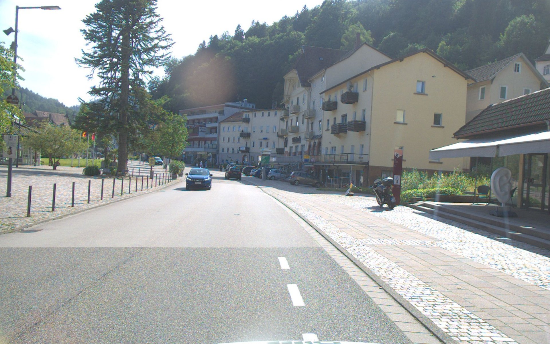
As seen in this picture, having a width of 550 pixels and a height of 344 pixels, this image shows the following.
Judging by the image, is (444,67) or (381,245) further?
(444,67)

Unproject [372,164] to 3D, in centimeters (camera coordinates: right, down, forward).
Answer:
(982, -43, 4902)

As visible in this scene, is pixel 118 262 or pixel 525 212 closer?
pixel 118 262

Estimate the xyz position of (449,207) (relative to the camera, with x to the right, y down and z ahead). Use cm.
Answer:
(646, 140, 1755)

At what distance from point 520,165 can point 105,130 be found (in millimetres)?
33059

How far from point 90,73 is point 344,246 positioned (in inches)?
1536

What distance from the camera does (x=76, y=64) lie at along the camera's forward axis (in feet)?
141

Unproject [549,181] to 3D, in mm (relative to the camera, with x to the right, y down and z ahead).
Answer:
(11586, 522, 19856)

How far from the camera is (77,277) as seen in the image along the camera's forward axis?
6.59m

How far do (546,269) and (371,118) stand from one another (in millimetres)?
41775

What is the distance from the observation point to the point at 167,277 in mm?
6609

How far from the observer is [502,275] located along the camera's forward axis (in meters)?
7.43

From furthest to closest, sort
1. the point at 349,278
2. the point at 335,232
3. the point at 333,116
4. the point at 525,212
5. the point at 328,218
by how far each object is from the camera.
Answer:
the point at 333,116 > the point at 525,212 > the point at 328,218 > the point at 335,232 > the point at 349,278

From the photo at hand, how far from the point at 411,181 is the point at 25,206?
24.4 metres

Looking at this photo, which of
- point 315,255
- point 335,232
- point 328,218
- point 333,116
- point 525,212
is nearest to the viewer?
point 315,255

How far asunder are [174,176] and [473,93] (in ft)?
125

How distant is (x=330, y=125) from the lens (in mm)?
62170

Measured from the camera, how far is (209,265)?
7.61 metres

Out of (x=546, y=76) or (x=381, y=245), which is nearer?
(x=381, y=245)

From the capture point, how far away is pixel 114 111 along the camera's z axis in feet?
143

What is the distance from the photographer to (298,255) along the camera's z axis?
8.53 meters

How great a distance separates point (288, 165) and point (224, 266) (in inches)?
2603

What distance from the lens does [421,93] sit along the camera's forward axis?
50.3 m
